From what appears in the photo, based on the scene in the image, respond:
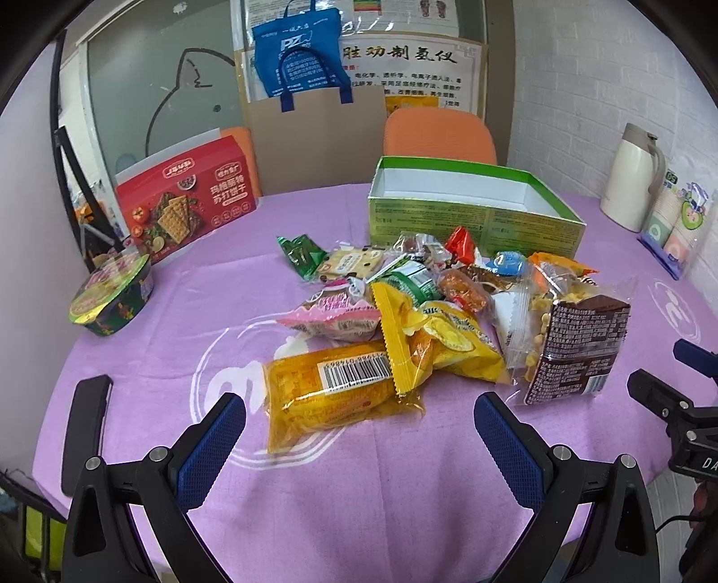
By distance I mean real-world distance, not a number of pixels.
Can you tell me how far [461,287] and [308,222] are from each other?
269 mm

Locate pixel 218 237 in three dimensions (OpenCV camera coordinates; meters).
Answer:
(-0.234, -0.128, 0.398)

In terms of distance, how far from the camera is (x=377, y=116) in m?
0.70

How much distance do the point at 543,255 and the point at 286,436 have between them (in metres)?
0.29

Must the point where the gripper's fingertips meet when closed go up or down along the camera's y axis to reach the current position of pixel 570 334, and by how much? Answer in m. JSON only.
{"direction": "up", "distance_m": 0.023}

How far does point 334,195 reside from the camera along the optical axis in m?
0.47

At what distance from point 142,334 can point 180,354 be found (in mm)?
84

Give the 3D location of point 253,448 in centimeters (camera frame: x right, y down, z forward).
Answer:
(-7.6, 9.5, 17.1)

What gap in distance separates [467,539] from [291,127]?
0.94 metres

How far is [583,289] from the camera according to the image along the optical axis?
157mm

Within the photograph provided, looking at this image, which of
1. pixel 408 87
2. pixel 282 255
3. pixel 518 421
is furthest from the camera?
pixel 408 87

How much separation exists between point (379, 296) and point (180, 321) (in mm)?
227

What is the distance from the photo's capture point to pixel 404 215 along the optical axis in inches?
11.61

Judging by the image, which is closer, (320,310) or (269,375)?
(269,375)

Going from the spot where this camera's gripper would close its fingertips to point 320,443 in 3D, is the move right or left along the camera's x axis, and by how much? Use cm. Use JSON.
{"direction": "left", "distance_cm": 2.7}

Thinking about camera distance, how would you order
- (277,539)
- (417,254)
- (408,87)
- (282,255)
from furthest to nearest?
(408,87), (282,255), (417,254), (277,539)

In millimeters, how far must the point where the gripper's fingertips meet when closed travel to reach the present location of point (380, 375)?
34

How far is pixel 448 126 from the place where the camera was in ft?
2.14

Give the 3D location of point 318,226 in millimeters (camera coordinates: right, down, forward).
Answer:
(-61, -129, 387)

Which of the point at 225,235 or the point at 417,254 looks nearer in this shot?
the point at 417,254

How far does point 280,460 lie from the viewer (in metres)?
0.17

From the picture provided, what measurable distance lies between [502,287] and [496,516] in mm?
195

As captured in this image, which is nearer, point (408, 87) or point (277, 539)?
point (277, 539)

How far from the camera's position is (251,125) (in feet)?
2.13

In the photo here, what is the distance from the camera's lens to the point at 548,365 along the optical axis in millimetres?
146

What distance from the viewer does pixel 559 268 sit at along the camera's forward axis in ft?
0.60

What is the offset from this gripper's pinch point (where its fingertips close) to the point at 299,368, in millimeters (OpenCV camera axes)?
(-39, -1, 41)
